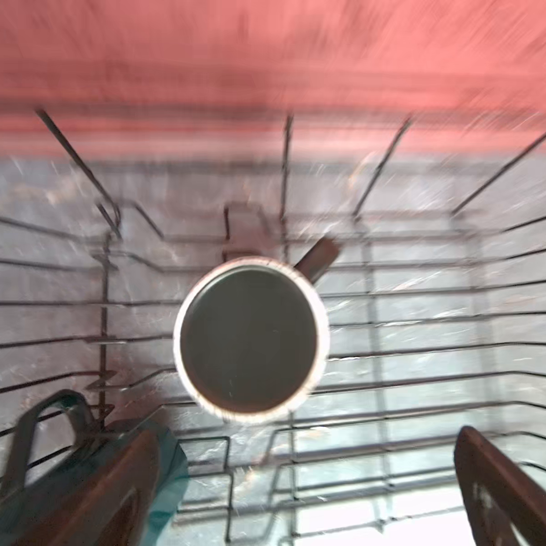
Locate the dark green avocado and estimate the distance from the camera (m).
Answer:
I can't see the dark green avocado here.
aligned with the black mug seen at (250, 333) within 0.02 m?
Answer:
Nope
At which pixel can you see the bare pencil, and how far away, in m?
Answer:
I can't spot any bare pencil.
